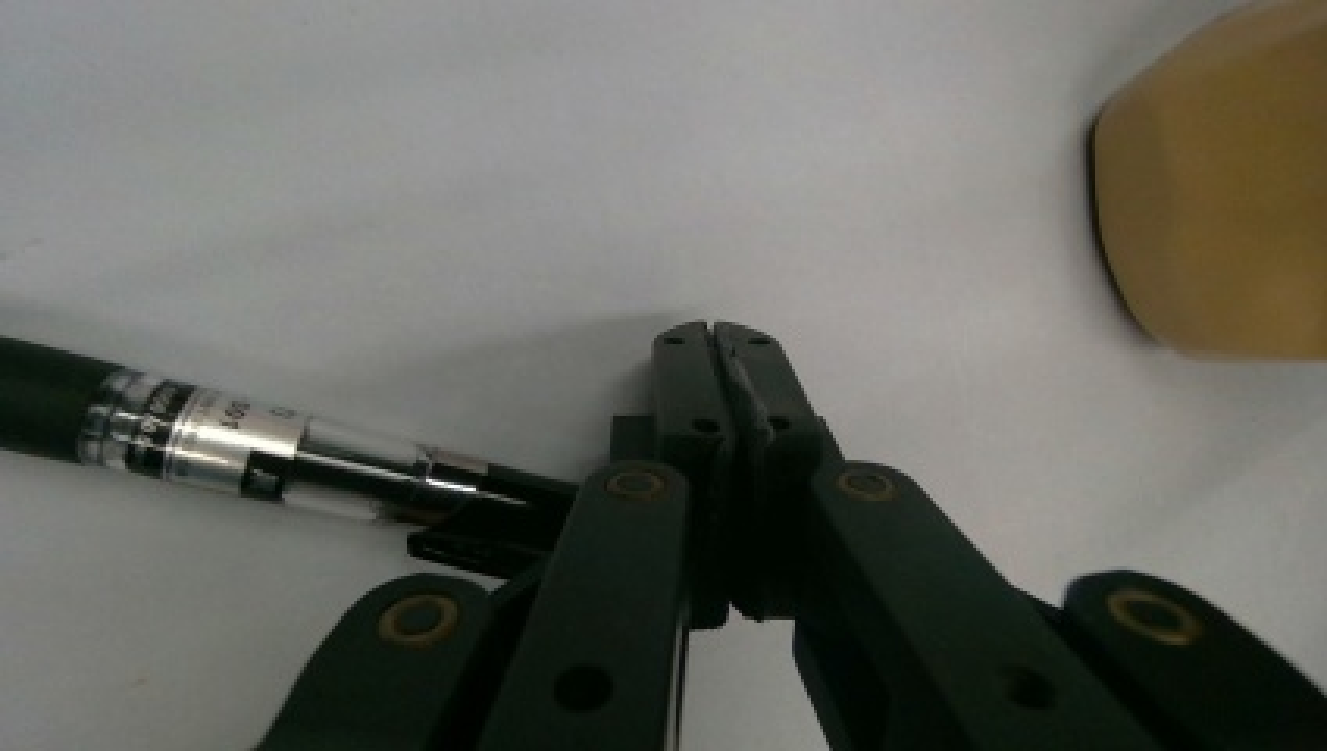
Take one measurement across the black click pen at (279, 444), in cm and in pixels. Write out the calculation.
Actual size ~ 1.0 cm
Edges: (267, 497), (288, 412)
Size in pixels = sqrt((288 - 267)**2 + (497 - 412)**2) = 88 px
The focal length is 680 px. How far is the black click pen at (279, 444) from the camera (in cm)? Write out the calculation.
Distance from the camera = focal length * actual size / size in pixels = 680 * 1.0 / 88 = 7.7 cm
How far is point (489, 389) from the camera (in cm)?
9.8
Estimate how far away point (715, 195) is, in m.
0.111
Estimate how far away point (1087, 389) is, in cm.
14.4
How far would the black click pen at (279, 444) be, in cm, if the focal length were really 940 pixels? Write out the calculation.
Distance from the camera = focal length * actual size / size in pixels = 940 * 1.0 / 88 = 10.7 cm
